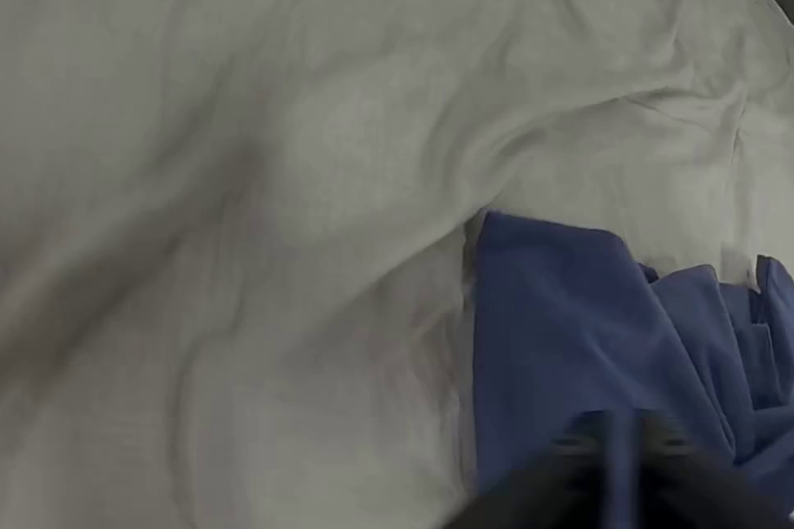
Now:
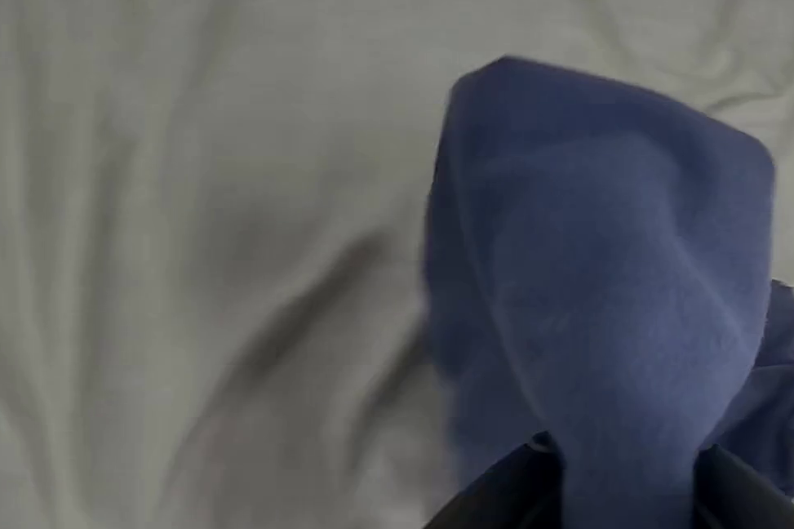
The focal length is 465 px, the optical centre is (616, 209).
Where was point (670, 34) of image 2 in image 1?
[619, 14]
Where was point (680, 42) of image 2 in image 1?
[628, 23]
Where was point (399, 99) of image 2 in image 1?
out of view
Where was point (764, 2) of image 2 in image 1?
[700, 11]
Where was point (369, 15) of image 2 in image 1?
out of view
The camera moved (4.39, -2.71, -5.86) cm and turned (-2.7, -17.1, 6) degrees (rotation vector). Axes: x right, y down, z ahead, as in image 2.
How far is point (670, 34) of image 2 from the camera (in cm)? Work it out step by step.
Match in image 1: (619, 14)
Lens distortion: too large to triangulate
Depth by eye ≈ 41.1 cm
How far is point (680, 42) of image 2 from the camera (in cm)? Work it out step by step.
Match in image 1: (628, 23)
Lens distortion: too large to triangulate
Depth by eye ≈ 41.3 cm
